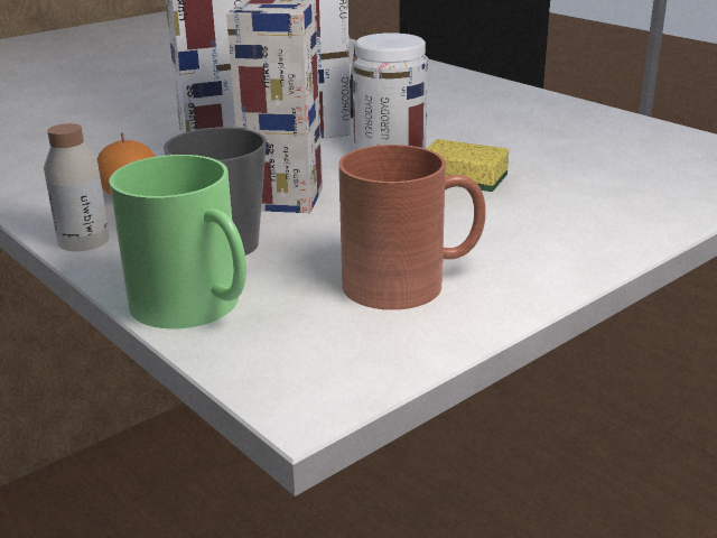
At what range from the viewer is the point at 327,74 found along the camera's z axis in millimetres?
1084

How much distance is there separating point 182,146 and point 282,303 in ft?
0.623

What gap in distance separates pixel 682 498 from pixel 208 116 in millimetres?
1346

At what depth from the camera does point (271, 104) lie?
0.871m

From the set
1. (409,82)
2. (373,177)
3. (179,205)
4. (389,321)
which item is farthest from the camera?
(409,82)

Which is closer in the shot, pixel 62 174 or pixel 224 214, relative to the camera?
pixel 224 214

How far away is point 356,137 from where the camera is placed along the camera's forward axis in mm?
1024

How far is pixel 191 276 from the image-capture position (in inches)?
27.71

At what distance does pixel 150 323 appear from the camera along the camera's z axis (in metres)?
0.725

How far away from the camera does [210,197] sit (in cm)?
68.8

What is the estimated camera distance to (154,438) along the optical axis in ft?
6.817

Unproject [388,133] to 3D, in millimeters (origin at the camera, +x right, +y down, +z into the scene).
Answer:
(33, -149, 997)

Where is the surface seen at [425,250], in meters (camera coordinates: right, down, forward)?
(0.053, -0.015, 0.727)

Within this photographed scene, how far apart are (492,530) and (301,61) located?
1.234 metres

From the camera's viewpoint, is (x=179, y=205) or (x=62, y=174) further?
(x=62, y=174)

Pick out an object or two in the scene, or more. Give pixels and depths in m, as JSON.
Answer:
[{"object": "sponge", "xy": [474, 161], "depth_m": 0.955}, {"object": "bottle", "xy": [74, 191], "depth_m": 0.822}, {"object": "mug", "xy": [398, 224], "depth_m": 0.708}]

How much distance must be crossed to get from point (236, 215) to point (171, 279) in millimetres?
124

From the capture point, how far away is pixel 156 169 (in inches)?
29.49
